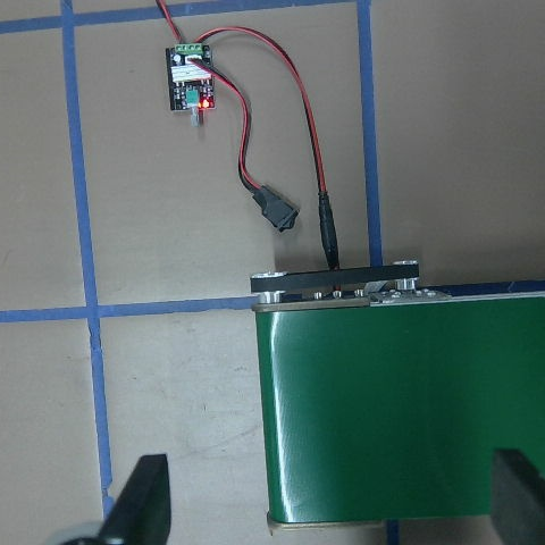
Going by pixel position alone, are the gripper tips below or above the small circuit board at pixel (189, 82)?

Below.

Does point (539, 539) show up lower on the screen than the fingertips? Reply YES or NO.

YES.

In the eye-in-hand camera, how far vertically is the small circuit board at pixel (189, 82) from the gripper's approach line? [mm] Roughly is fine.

180mm up.

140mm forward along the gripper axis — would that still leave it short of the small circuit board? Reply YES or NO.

YES.

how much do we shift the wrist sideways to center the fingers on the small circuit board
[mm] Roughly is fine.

91mm left.

